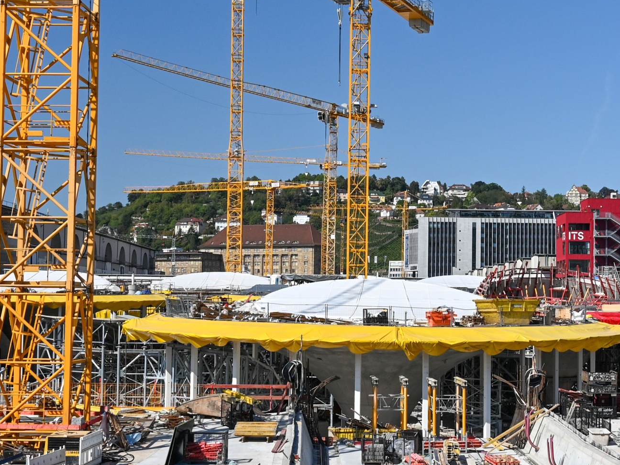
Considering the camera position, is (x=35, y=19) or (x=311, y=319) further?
(x=311, y=319)

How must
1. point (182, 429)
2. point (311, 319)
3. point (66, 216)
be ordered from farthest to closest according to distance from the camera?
point (311, 319) → point (66, 216) → point (182, 429)

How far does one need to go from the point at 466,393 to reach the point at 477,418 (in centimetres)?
139

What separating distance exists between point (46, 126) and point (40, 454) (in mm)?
11157

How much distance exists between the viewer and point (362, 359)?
32.3 meters

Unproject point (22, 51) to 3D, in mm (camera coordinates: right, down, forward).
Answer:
(-7803, -4961, 27320)

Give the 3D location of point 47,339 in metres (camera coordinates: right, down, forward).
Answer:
(-7.46, 3.12, 28.53)

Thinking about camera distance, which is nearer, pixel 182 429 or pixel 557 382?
pixel 182 429

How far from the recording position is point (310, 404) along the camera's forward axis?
27272 millimetres

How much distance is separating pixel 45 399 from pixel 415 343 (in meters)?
10.4

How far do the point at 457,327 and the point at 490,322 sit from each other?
2750mm

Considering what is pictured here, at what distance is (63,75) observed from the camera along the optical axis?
2719 cm

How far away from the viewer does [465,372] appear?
34494 millimetres

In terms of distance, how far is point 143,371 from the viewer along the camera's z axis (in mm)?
42184

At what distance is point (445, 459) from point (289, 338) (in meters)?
8.10

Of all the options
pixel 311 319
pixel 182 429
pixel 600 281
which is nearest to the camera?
pixel 182 429

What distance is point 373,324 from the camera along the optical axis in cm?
3090

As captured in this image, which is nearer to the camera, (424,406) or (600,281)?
(424,406)

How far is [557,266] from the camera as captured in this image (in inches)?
2307

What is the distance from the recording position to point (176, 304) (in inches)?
1516

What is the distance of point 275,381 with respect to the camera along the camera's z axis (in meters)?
34.2

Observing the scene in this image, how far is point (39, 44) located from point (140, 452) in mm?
11998

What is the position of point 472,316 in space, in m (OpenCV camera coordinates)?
(5.75, 2.97, 32.95)
